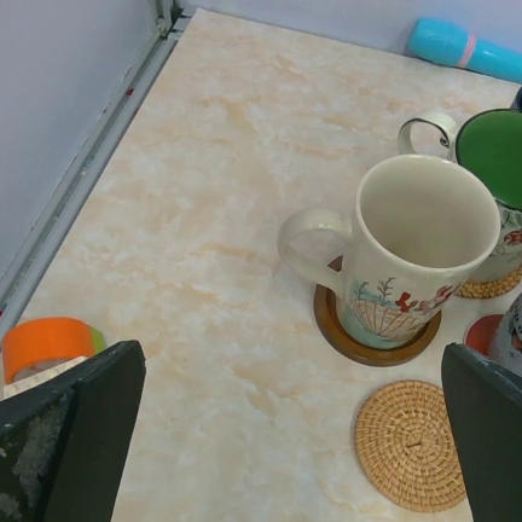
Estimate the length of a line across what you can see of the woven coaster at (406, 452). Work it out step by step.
Actual size ≈ 9.6 cm
Edge pixels: (390, 383), (420, 511)
Size in the image = √((420 − 390)² + (511 − 383)²) = 131 px
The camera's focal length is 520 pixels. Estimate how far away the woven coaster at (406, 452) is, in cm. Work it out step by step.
Depth = focal length × actual size ÷ size in the image = 520 × 9.6 ÷ 131 = 38.1 cm
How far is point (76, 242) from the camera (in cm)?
46.5
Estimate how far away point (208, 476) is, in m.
0.38
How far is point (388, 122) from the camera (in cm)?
56.7
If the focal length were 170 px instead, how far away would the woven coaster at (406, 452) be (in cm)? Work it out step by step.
Depth = focal length × actual size ÷ size in the image = 170 × 9.6 ÷ 131 = 12.5 cm
